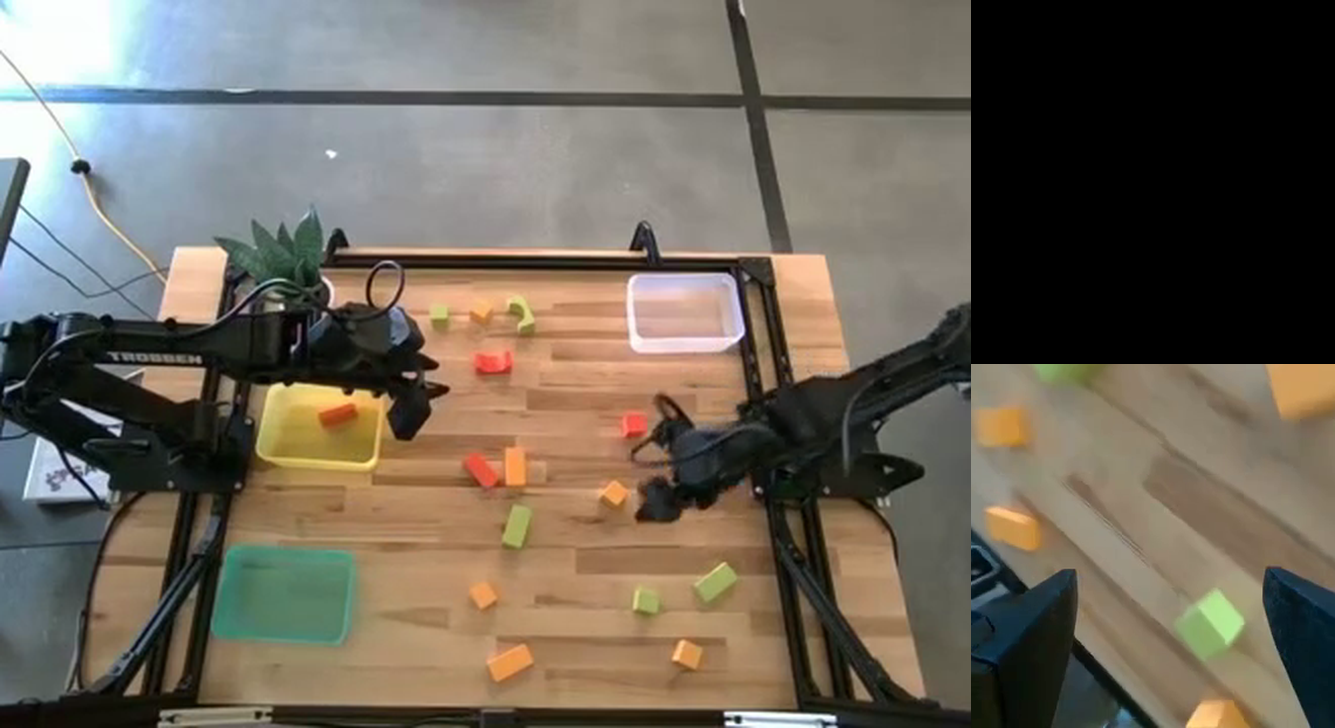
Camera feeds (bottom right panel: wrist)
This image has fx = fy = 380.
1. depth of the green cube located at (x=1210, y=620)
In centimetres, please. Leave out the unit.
24.7
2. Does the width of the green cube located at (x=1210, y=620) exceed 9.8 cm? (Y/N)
N
